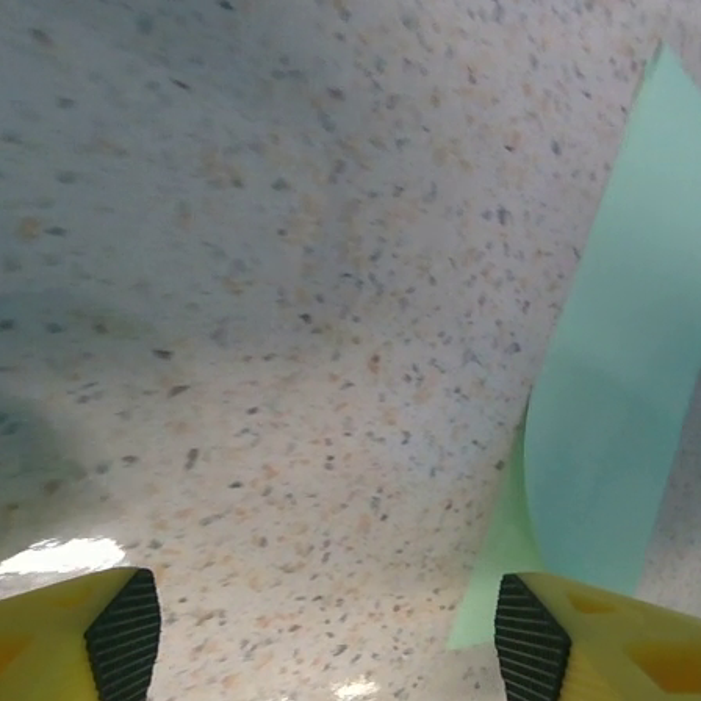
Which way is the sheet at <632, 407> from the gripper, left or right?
right
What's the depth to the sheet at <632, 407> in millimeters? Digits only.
231
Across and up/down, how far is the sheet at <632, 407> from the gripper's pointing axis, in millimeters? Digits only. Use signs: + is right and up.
116, -43
